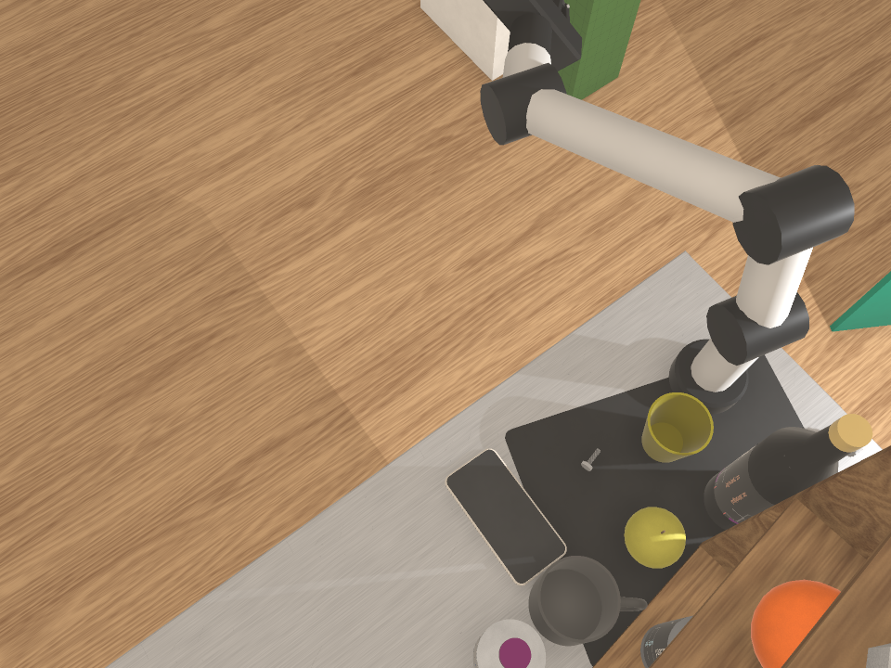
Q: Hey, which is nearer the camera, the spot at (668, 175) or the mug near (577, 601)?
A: The spot at (668, 175) is closer.
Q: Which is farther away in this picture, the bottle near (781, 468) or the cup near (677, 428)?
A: It would be the cup.
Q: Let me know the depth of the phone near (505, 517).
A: Close to 936 millimetres.
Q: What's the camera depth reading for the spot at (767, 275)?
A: Its depth is about 757 millimetres.
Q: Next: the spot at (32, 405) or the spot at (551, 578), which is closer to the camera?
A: The spot at (551, 578) is nearer.
